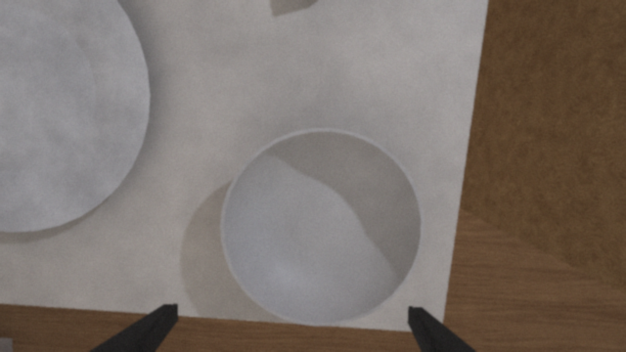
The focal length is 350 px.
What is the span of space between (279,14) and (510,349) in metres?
1.49

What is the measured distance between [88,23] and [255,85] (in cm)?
15.1

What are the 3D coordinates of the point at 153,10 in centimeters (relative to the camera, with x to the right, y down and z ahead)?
(-14.2, -14.8, 31.6)

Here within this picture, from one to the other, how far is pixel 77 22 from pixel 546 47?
2.805 feet

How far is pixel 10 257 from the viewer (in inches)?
13.49

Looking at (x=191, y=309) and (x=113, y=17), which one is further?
(x=191, y=309)

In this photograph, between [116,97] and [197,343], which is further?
[197,343]

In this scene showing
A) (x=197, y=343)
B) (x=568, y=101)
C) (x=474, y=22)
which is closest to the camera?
(x=474, y=22)

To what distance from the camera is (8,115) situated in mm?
321

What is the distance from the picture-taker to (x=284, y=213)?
0.34 metres

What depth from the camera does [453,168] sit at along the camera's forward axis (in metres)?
0.34

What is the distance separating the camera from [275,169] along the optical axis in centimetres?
32.1

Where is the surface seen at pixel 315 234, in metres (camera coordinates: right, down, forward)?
(0.002, 0.056, 0.342)

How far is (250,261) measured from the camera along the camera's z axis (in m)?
0.32

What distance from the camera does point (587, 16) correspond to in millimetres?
657

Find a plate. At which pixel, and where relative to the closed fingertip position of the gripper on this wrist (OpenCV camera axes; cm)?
(67, 108), offset (-21.4, -12.3, 16.2)

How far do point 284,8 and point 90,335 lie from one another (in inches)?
56.58

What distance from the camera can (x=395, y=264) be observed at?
0.32m
